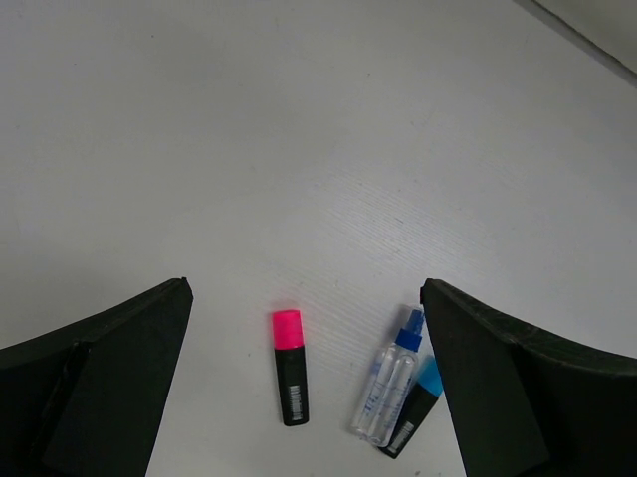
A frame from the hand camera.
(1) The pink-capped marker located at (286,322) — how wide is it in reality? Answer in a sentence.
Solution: In reality, the pink-capped marker located at (286,322) is 2.6 centimeters wide.
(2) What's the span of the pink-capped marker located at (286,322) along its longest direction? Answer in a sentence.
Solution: Along its longest axis, the pink-capped marker located at (286,322) measures 10.6 centimeters.
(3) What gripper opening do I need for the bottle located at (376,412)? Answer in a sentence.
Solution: The real-world width of the bottle located at (376,412) is close to 3.7 centimeters.
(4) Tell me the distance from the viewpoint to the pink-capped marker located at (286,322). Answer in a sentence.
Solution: In this image, the depth of the pink-capped marker located at (286,322) is roughly 35.2 centimeters.
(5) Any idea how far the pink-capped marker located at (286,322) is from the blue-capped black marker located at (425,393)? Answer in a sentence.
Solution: The blue-capped black marker located at (425,393) lies at a distance from the pink-capped marker located at (286,322) of about 15.4 centimeters.
